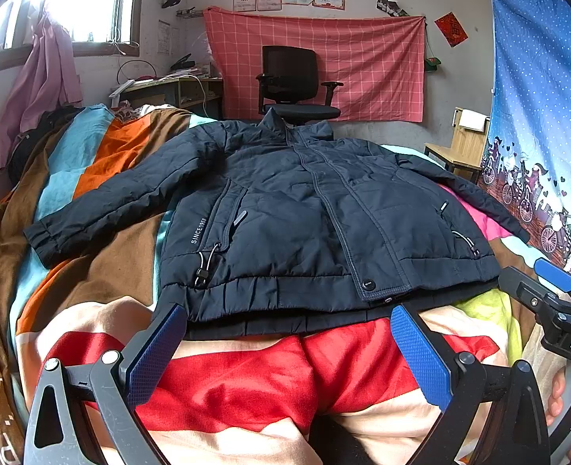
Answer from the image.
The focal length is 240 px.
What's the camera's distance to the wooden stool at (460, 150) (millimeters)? It's 1235 mm away.
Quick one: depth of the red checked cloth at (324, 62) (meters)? 1.633 m.
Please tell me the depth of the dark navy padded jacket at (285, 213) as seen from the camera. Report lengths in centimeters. It's 28.9 cm away.
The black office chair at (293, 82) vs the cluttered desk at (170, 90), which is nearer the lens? The cluttered desk sits closer.
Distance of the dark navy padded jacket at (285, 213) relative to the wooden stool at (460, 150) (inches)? roughly 62.1 in
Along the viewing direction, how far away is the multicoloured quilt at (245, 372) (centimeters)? The camera is 16.5 cm from the multicoloured quilt at (245, 372).
